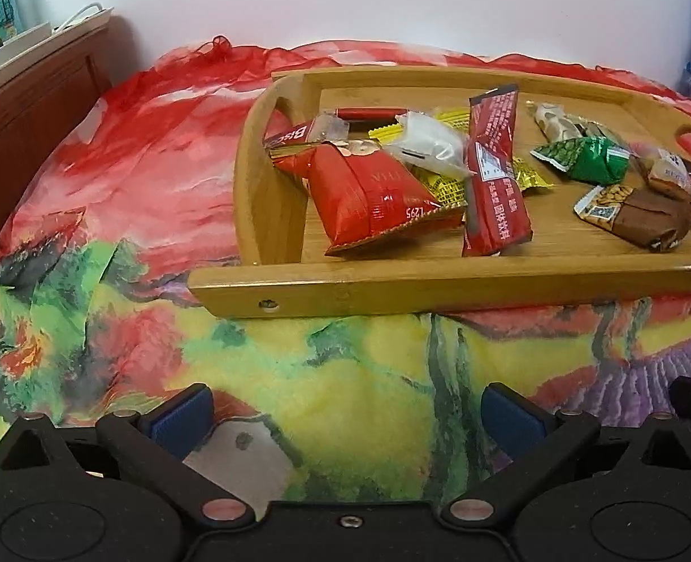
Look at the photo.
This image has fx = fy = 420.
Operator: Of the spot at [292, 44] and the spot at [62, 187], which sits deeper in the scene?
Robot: the spot at [292, 44]
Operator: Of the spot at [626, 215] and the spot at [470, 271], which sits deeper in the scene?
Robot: the spot at [626, 215]
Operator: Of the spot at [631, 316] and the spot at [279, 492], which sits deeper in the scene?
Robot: the spot at [631, 316]
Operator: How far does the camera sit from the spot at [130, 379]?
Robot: 17 cm
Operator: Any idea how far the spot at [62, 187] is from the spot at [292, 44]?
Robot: 40 cm
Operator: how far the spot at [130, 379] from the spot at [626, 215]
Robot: 26 cm
